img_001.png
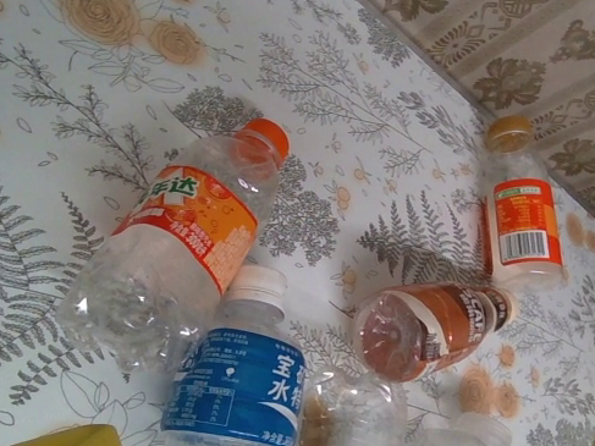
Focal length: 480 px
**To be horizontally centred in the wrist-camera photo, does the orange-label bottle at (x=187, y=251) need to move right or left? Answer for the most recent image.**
right

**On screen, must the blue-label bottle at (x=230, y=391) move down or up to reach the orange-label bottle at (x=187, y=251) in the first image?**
up

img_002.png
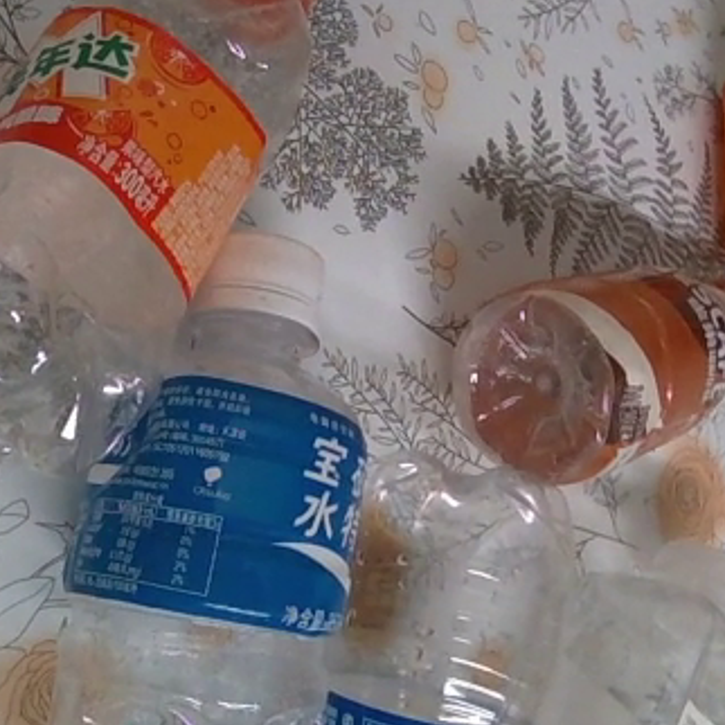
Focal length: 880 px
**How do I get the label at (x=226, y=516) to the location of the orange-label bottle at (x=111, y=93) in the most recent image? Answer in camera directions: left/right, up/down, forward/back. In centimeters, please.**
left: 2.3, up: 8.3, forward: 0.1

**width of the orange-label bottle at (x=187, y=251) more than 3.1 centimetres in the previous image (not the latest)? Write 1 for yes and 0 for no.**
1

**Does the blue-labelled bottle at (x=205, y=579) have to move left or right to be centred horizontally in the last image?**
right

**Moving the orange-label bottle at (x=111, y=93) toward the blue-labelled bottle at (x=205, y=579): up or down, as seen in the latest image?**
down

